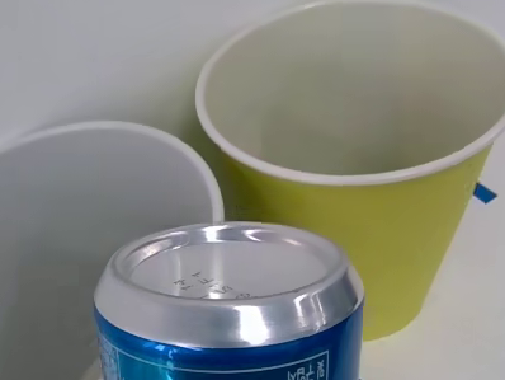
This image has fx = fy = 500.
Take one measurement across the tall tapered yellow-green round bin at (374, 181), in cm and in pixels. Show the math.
Actual span ≈ 20.1 cm
Edges: (271, 20), (461, 218)
Span in the image = √((461 − 271)² + (218 − 20)²) = 274 px
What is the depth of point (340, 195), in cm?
27.8
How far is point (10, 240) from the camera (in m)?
0.36
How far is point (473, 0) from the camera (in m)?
0.50
